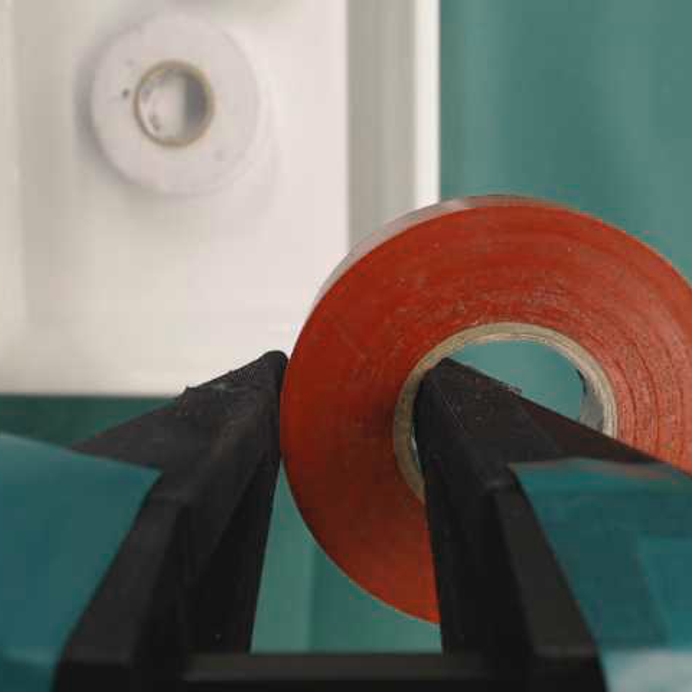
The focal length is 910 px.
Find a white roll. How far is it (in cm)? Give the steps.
Position in the image: (178, 104)
Opposite edges: (134, 29), (220, 186)
Apparent size = √((220 − 134)² + (186 − 29)²) = 179 px
True size ≈ 7.8 cm
Distance from the camera = focal length × true size / apparent size = 910 × 7.8 / 179 = 39.7 cm
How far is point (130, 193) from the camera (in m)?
0.428
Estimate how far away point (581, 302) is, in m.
0.140
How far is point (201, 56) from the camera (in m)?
0.399
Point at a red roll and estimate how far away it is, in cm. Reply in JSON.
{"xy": [469, 270], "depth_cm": 14.0}
